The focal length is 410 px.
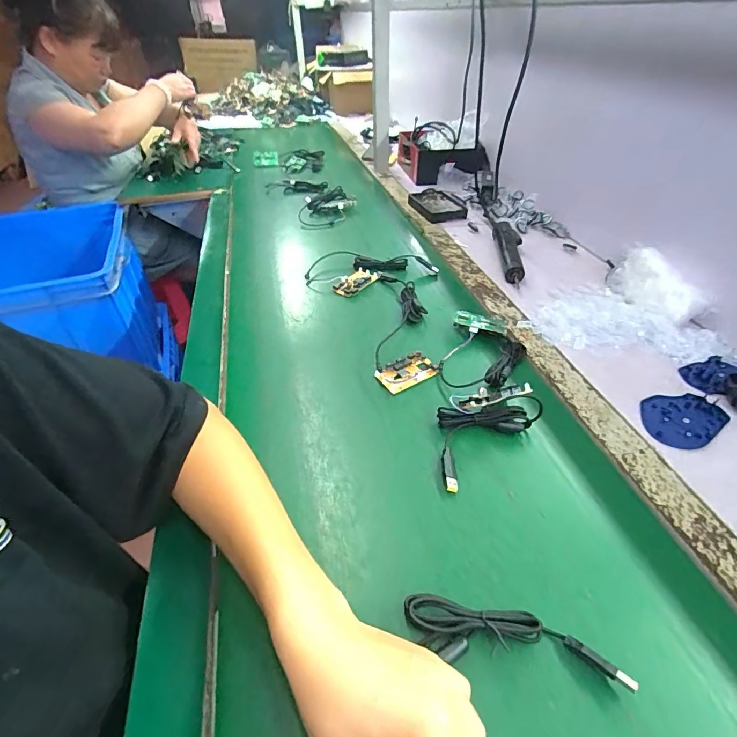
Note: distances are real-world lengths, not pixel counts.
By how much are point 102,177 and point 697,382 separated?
1.60 meters

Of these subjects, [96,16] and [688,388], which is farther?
[96,16]

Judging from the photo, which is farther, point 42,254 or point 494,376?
point 42,254

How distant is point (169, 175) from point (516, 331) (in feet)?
4.14

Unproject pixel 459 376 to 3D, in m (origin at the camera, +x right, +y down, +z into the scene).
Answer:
(0.117, 0.010, 0.523)

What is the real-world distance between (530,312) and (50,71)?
1.46m

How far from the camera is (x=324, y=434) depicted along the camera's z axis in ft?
1.55

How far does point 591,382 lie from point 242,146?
5.552ft

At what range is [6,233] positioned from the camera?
1209mm

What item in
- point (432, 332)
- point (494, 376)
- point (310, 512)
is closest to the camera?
point (310, 512)

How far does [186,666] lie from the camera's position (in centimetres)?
31.0

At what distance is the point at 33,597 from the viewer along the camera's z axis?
236 mm

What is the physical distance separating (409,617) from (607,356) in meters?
0.46

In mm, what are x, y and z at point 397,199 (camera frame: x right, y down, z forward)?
(77, -452, 1097)

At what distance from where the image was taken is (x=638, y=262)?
0.69 m

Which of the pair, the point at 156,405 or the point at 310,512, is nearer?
the point at 156,405

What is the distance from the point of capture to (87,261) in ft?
4.22

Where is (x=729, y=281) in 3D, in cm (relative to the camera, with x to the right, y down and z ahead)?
(93.5, -22.5, 106.1)

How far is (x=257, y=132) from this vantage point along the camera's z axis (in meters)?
2.11

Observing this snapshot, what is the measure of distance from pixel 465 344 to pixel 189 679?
18.88 inches

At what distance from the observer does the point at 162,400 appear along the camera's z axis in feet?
1.09

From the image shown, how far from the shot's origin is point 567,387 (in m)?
0.52

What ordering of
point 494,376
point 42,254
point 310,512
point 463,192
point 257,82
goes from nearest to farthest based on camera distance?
point 310,512 < point 494,376 < point 463,192 < point 42,254 < point 257,82
